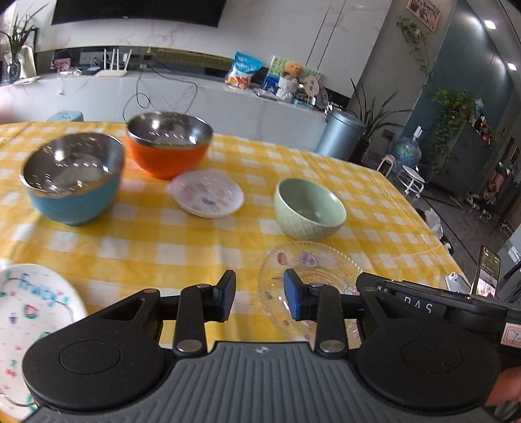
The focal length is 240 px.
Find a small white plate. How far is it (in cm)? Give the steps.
Pixel: (208, 198)
Endpoints: (170, 196), (243, 191)
Size in the image = √((243 - 170)² + (196 - 191)²) = 73 px
Physical size ≈ 10.3 cm
Distance = focal length × physical size / size in the image = 240 × 10.3 / 73 = 33.9 cm
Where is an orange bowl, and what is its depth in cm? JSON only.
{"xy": [167, 148], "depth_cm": 27.8}
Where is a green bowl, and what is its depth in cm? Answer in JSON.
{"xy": [310, 208], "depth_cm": 35.7}
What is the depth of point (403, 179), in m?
2.003
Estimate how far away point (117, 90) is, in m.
1.152
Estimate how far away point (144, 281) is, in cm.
21.0
